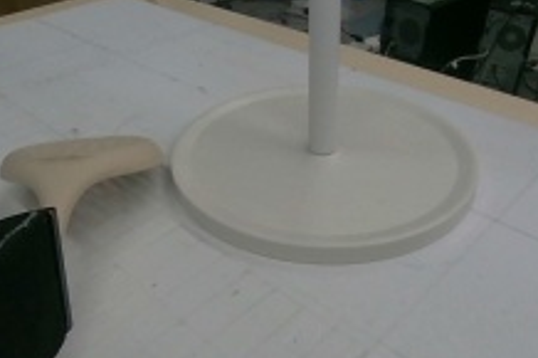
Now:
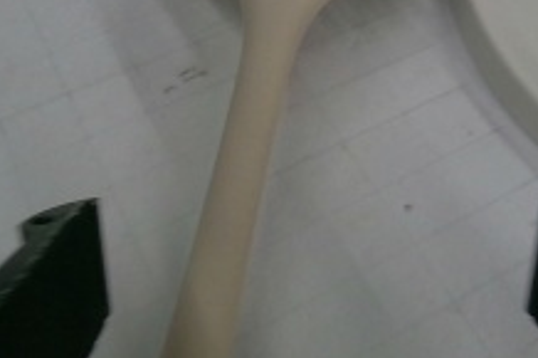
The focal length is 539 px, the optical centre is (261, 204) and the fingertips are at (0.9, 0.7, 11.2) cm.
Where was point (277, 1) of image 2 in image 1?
[60, 198]
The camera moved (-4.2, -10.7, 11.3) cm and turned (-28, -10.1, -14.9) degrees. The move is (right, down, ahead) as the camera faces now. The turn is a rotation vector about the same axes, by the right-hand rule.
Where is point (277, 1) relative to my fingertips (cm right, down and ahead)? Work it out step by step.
Same point in image 1: (60, 198)
Lens distortion: small
Corrected for the turn = (60, 198) rotated by (28, 10.1, 14.9) degrees = (187, -128)
Parallax in y = -128 − 1 = -129 px
Pixels from centre = -128 − 204 = -332 px
Depth = (focal length × move down − pixels from centre × move ahead) / parallax = (539 × (-10.7) − (-332) × 11.3) / (-129) = (-5767.3 − (-3751.6)) / (-129) = -2015.7 / (-129) = 15.6 cm
Right of the camera = (x − centre x) × depth / focal length = (277 − 261) × 15.6 / 539 = 0.5 cm
Down from the camera = (y − centre y) × depth / focal length = (1 − 204) × 15.6 / 539 = -5.9 cm
Offset = (right, down, depth) − fingertips = (0.5, -5.9, 15.6) − (0.9, 0.7, 11.2) = (-0.4, -6.6, 4.4) cm
Between the fingers? no
